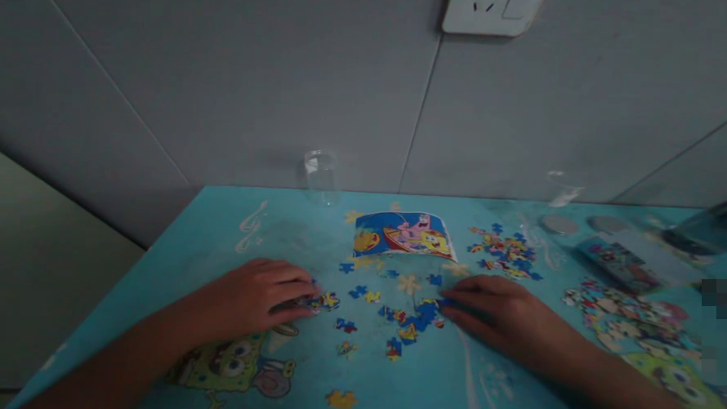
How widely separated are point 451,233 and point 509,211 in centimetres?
13.1

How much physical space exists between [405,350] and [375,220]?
223 mm

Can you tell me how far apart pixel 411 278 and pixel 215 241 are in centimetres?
29.4

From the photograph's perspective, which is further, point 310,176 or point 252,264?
point 310,176

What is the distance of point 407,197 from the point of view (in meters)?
0.486

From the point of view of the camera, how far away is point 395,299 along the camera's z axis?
12.08 inches

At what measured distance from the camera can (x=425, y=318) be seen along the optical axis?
28.9cm

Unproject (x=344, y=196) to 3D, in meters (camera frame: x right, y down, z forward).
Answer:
(-0.037, -0.018, 0.478)

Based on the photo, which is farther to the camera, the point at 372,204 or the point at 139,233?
the point at 139,233

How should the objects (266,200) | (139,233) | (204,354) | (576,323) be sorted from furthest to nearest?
1. (139,233)
2. (266,200)
3. (576,323)
4. (204,354)

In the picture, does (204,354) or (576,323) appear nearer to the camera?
(204,354)

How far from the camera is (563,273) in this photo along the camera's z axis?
0.361 metres

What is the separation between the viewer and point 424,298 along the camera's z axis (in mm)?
311

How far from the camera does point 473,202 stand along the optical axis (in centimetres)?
47.7

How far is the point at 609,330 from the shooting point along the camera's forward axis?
11.58 inches

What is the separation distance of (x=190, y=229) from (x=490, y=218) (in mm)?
494

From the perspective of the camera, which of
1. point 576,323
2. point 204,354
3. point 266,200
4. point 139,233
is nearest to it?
point 204,354

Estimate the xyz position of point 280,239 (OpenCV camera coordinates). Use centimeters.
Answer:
(-12.6, 7.1, 37.6)

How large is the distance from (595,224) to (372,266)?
0.398m

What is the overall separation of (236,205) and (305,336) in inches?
11.89

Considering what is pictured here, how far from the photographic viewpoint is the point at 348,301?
301mm

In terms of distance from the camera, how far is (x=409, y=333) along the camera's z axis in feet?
0.899

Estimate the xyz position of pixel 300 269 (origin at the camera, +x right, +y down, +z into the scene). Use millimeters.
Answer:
(-74, 102, 290)
